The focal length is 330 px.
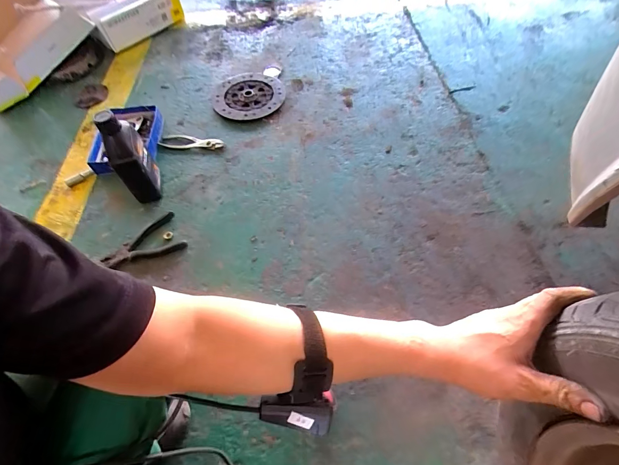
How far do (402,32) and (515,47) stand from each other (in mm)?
407

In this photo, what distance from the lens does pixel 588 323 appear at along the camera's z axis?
0.26 metres

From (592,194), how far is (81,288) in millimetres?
385

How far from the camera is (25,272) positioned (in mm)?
194

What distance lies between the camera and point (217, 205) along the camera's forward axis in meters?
0.82

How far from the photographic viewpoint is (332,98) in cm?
103.6

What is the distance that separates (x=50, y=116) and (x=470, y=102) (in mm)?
1308

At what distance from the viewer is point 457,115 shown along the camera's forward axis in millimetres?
978

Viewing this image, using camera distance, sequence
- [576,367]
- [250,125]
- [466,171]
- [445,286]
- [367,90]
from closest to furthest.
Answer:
[576,367] → [445,286] → [466,171] → [250,125] → [367,90]

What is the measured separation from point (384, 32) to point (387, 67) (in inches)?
10.54

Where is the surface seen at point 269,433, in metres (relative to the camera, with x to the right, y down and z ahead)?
(-0.068, 0.347, 0.566)

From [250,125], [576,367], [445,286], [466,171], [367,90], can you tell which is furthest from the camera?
[367,90]

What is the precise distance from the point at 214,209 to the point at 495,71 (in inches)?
39.07

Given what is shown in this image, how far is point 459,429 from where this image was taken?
557 mm

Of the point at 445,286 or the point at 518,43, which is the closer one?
the point at 445,286

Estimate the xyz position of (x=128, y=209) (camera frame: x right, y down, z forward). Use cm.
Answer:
(-46.1, -5.9, 83.6)

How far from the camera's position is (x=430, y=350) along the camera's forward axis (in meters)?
0.30

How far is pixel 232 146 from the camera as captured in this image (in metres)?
0.94

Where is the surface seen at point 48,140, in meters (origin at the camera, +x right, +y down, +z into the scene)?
(-0.806, -0.283, 1.012)

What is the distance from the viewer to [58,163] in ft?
3.02

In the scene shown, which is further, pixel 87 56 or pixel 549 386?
pixel 87 56

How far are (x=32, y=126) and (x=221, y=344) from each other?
117.4 centimetres

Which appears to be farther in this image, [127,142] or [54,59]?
[54,59]
